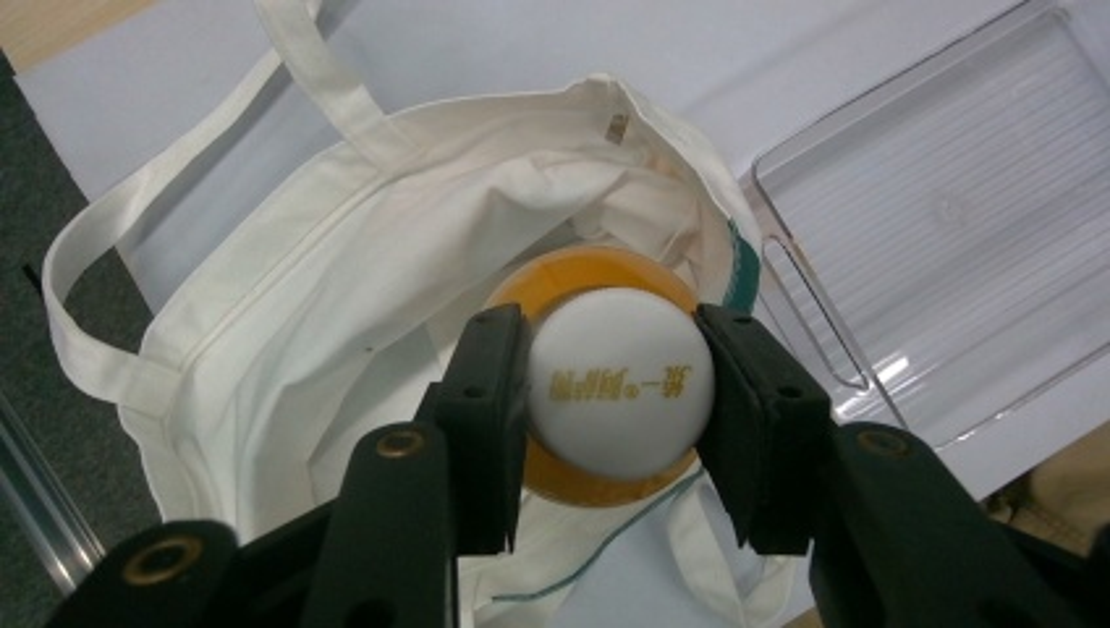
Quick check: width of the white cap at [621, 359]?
2.9 centimetres wide.
